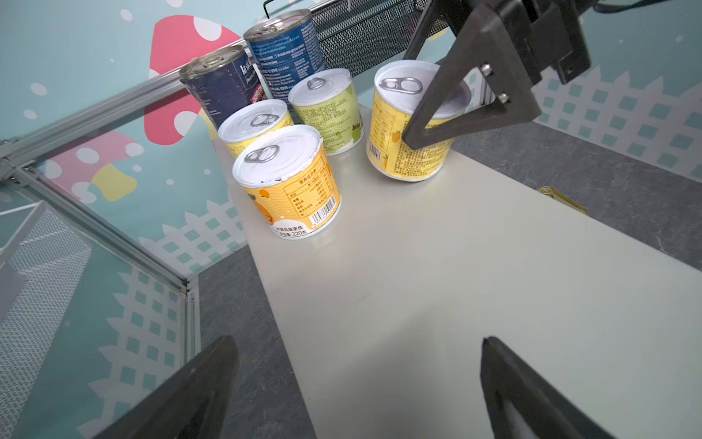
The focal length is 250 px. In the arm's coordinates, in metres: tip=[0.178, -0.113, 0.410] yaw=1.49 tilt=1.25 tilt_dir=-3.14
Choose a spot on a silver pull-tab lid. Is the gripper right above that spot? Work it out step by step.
Silver pull-tab lid: at (402, 75)
Where the gripper would land: (378, 387)
Offset right in the image ≈ 0.047 m
Offset up in the image ≈ 0.179 m
Image right, in the arm's axes = (cos(yaw), sin(yaw)) = (cos(1.49), sin(1.49)) = (0.081, 0.997)
Image up, in the arm's axes = (-sin(yaw), cos(yaw)) = (-0.997, 0.081)
Move = offset right × image right + offset up × image up = 0.047 × (0.081, 0.997) + 0.179 × (-0.997, 0.081) = (-0.175, 0.061) m
Goal = tip + move = (0.178, -0.113) + (-0.175, 0.061) = (0.003, -0.052) m
Distance to move = √((-0.175)² + 0.061²) = 0.185 m
Lined up (within 0.02 m)? 0.185 ≥ 0.02, so no
